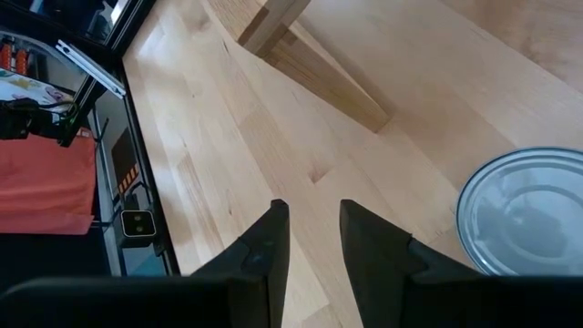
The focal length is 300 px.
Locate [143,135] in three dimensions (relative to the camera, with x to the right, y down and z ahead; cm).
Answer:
(-26.1, -5.3, 52.6)

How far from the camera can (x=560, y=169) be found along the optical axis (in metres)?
0.161

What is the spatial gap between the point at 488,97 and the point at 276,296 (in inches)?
8.62

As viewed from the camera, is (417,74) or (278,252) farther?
(417,74)

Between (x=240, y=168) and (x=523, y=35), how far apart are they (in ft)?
0.939

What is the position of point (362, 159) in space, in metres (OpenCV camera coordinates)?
(0.065, -0.004, 0.265)

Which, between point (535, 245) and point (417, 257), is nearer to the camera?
point (417, 257)

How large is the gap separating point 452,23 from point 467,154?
0.358 ft

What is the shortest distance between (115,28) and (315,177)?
2.161 ft

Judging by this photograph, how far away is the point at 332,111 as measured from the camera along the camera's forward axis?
0.292 m

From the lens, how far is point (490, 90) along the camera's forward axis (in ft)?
0.698

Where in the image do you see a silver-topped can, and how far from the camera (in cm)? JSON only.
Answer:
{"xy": [527, 214], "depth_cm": 16.7}

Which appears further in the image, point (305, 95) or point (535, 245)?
point (305, 95)

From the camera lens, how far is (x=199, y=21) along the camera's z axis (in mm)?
475

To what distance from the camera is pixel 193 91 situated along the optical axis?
17.65 inches

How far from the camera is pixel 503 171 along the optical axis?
0.177 m

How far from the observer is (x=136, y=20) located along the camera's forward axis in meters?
0.642

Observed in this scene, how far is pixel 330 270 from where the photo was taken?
0.265 m
